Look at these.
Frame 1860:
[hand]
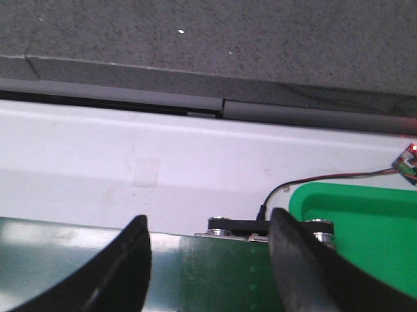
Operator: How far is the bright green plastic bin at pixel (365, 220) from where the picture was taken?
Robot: 365 millimeters
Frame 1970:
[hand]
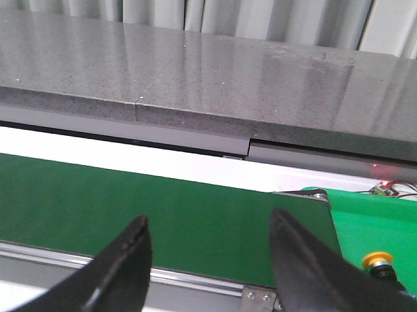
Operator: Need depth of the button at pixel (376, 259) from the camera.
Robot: 404 millimeters
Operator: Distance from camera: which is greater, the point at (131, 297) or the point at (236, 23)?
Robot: the point at (236, 23)
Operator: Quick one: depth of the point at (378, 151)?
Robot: 566 millimeters
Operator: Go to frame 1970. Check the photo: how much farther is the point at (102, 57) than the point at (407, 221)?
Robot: 266 millimeters
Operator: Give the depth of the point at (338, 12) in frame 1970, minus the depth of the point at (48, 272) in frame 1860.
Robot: 736 millimeters
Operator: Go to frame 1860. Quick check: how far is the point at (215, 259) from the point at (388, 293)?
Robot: 220 millimeters
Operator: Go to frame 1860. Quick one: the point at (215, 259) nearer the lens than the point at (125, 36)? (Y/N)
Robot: Y
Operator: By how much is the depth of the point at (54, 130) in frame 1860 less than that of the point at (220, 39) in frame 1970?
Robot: 608 millimeters
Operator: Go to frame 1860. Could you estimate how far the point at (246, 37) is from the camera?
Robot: 372 millimeters
